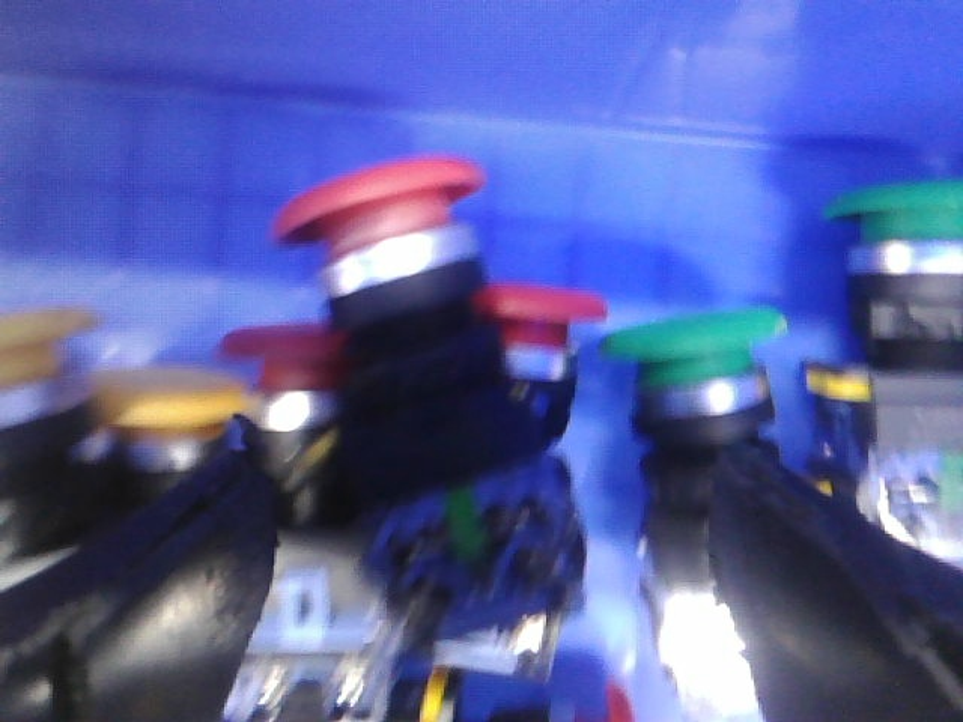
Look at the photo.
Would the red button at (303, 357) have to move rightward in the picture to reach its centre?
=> yes
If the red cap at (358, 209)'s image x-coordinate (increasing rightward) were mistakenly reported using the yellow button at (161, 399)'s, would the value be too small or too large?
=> too small
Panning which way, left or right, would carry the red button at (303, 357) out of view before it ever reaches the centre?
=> right
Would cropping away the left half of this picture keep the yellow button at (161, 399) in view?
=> no
